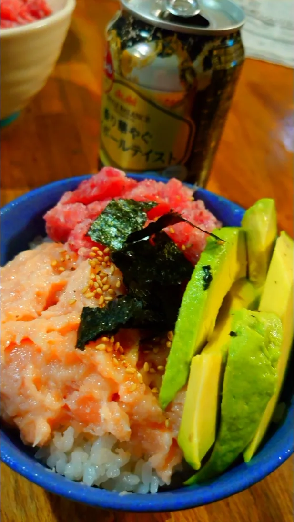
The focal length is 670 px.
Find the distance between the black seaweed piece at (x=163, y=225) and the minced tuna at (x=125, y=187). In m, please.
Just about 0.046 m.

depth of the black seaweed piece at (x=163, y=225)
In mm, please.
Approximately 297 mm.

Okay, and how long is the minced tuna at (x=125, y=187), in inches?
Around 3.2 in, longest side.

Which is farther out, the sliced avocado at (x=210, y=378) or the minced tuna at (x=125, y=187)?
The minced tuna is further.

